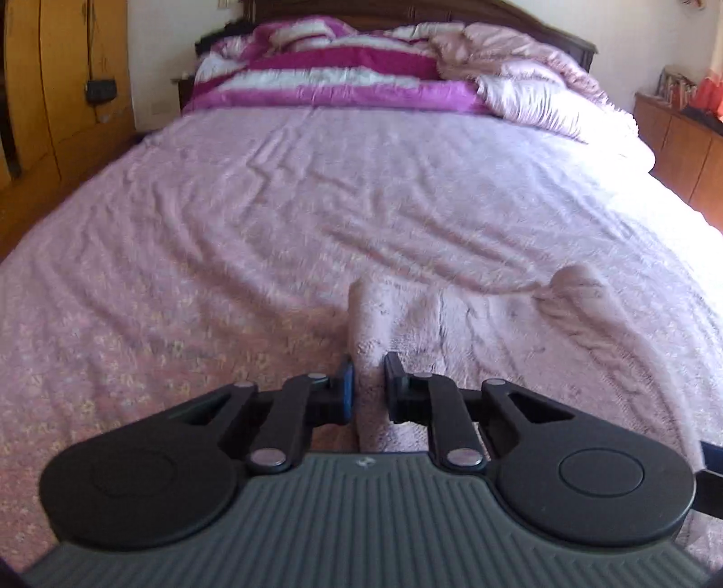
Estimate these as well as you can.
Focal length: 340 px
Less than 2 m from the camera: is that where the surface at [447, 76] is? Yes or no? yes
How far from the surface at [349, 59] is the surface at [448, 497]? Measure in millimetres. 1523 mm
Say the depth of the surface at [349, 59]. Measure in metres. 1.217 m
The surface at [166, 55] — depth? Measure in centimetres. 154.1 cm
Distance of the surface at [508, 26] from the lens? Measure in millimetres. 1392 mm
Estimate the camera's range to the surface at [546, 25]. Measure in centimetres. 136.8 cm
